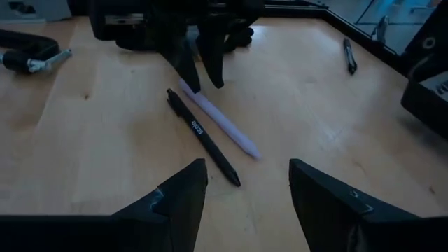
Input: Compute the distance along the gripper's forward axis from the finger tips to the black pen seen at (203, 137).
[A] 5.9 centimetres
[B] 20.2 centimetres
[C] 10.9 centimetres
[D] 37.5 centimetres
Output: C
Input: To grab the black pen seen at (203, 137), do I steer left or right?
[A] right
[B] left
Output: B
